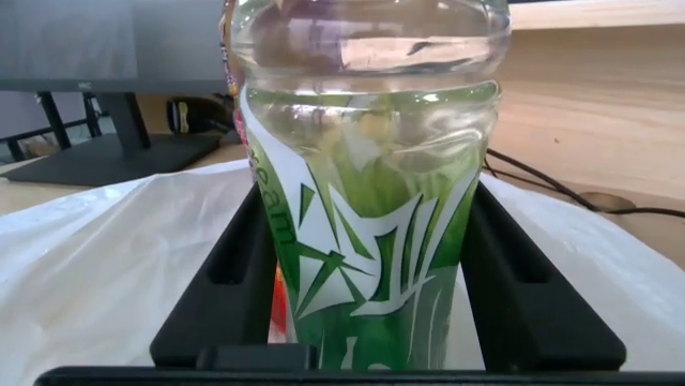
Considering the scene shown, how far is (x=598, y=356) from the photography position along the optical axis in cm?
6.2

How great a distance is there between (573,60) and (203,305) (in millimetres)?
390

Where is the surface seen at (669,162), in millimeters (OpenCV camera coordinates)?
(309, -27, 321)

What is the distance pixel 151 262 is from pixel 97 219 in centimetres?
4.0

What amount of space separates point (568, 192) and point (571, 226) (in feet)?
0.71

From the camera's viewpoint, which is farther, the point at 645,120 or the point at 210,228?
the point at 645,120

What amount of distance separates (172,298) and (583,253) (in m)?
0.22

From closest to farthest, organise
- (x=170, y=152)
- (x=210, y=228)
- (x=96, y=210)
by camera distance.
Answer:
(x=96, y=210), (x=210, y=228), (x=170, y=152)

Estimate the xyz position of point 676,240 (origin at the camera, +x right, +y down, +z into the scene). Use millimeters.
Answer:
(260, 38, 265)

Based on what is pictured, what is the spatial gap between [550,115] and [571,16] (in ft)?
0.43

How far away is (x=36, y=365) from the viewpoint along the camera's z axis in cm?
16.1

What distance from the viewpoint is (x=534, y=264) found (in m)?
0.08

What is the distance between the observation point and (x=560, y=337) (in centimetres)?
6.6

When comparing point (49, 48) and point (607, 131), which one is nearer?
point (607, 131)

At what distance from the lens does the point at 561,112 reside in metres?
0.35

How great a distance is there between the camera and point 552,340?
0.07 m

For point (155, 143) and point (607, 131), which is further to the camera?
point (155, 143)

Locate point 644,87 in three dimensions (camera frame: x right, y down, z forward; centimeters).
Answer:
(27.6, -9.4, 31.1)

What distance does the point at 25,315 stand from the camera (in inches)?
6.49

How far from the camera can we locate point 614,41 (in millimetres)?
310

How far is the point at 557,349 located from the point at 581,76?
358 millimetres

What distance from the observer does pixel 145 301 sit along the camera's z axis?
20.3cm

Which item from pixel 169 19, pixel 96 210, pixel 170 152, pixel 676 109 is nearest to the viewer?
pixel 96 210
